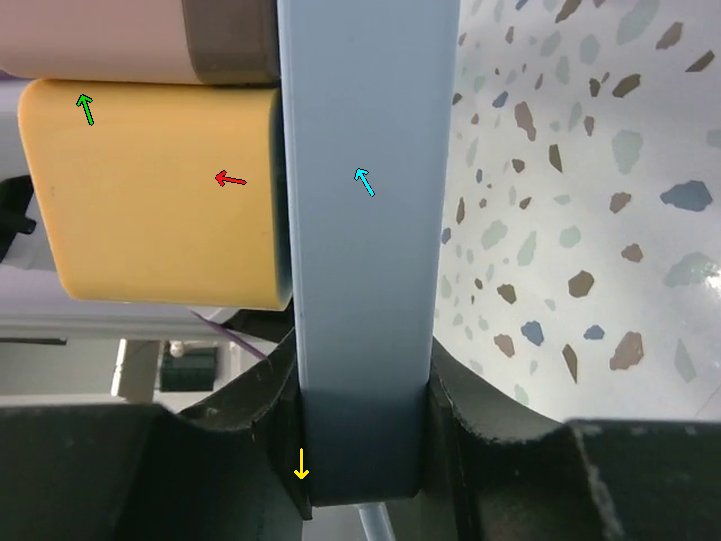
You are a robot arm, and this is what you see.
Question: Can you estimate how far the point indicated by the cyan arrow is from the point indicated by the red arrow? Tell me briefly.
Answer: Just about 2.8 cm.

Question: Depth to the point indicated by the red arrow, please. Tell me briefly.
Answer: About 8.4 cm from the camera.

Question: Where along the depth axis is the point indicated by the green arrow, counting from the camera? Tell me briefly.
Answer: The camera is 8.1 cm from the point indicated by the green arrow.

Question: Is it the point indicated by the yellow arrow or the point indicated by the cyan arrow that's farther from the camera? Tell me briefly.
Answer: The point indicated by the yellow arrow is further away.

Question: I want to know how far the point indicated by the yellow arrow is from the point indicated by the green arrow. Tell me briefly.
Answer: The distance is about 9.2 cm.

